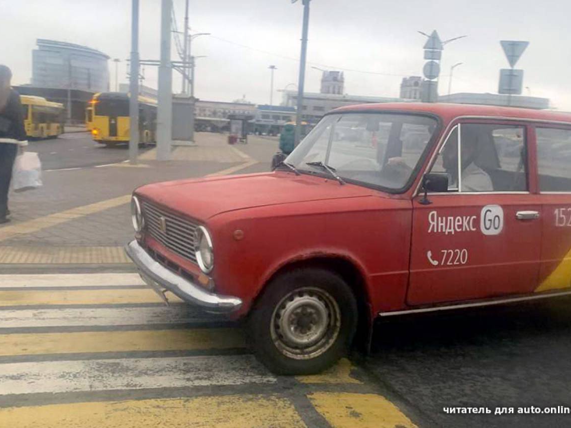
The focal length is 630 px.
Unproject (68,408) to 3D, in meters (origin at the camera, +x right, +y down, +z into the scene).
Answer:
(-1.18, 1.06, 3.46)

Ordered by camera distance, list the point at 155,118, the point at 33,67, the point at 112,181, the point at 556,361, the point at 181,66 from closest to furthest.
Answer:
the point at 556,361 → the point at 112,181 → the point at 181,66 → the point at 155,118 → the point at 33,67

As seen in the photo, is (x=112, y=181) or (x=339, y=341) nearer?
(x=339, y=341)

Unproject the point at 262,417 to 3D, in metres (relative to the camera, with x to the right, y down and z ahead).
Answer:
(-0.13, 1.12, 3.47)

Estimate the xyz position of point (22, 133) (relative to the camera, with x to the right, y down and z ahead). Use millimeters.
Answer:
(-3456, -1057, 8330)

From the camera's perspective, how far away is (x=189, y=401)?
3.63m

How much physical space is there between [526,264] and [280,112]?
76.2 metres

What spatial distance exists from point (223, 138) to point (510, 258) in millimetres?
52592

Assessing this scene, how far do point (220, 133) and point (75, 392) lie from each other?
76993mm

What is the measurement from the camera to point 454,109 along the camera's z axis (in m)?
4.56

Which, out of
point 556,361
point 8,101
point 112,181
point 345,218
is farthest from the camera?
point 112,181

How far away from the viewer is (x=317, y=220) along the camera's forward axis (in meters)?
3.82

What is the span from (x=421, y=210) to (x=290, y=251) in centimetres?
99

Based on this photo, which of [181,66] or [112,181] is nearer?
[112,181]

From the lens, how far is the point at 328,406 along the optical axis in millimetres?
3643

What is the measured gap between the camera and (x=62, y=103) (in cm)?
6727

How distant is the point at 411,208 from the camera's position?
4141mm

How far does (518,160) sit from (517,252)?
728mm

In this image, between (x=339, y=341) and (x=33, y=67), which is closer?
(x=339, y=341)

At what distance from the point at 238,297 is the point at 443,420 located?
1.37m

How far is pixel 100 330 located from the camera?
474 cm

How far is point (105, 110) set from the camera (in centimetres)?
3423

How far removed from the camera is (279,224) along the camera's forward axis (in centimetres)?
373
